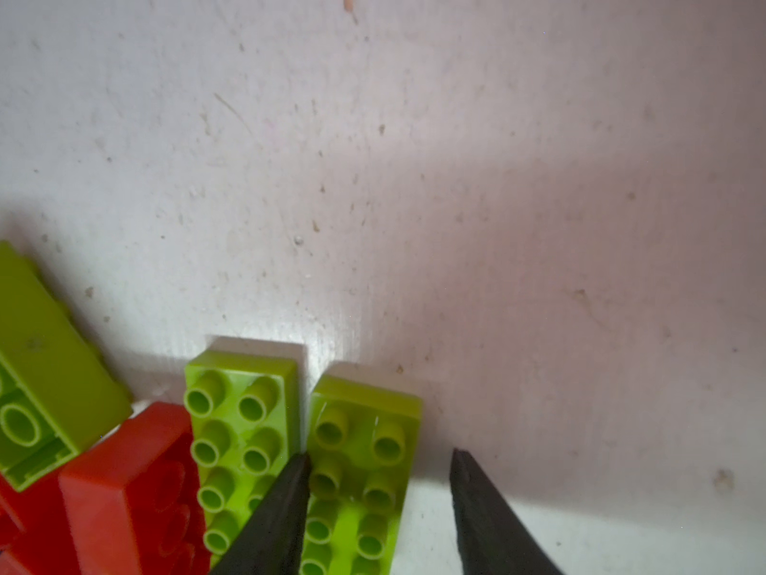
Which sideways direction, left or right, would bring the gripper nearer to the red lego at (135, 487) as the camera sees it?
left
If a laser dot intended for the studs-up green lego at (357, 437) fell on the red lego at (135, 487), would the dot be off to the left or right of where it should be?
left
